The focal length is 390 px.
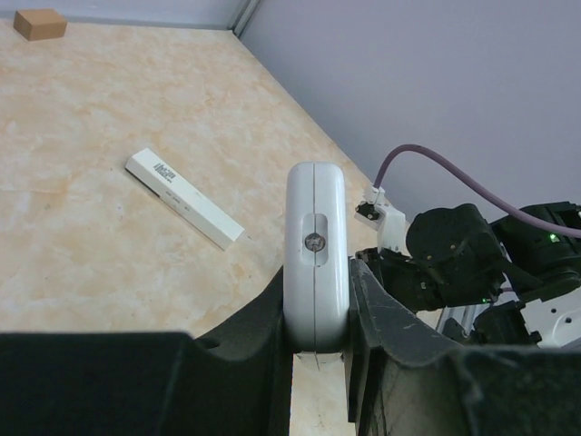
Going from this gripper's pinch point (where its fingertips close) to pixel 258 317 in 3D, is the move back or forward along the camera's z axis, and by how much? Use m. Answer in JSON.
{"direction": "back", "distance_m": 0.056}

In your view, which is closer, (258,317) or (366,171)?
(258,317)

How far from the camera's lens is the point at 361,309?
9.9 cm

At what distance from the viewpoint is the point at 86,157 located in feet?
1.503

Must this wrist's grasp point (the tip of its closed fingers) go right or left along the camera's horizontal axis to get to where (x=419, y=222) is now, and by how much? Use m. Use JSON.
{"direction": "right", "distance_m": 0.107}

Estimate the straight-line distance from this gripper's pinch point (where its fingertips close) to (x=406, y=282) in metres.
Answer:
0.288

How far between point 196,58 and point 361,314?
0.716 metres

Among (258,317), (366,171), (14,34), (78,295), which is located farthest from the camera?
(366,171)

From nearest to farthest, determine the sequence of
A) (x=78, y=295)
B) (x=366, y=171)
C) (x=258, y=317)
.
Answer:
(x=258, y=317)
(x=78, y=295)
(x=366, y=171)

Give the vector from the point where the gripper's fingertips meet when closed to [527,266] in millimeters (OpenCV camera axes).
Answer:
(205, 26, 193)

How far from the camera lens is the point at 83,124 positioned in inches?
19.03

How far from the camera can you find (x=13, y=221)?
37.3 centimetres

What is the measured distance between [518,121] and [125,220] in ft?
2.175

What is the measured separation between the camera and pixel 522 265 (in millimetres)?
347

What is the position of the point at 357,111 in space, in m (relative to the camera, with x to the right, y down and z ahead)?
(0.144, -0.229, 0.833)

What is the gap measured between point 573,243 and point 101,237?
452 millimetres

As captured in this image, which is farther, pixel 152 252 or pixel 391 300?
pixel 152 252

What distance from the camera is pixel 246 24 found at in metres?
0.899

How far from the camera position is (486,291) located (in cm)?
36.0

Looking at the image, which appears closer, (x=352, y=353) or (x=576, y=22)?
(x=352, y=353)

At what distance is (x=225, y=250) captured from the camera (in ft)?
1.595

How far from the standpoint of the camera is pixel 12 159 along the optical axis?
0.408 meters

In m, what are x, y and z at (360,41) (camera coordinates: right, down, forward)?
(0.143, -0.356, 0.778)

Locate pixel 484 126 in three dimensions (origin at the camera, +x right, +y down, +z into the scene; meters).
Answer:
(0.367, -0.173, 0.711)

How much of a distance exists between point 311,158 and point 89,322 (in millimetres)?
478

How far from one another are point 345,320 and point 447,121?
738 mm

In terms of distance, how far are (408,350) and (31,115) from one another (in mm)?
506
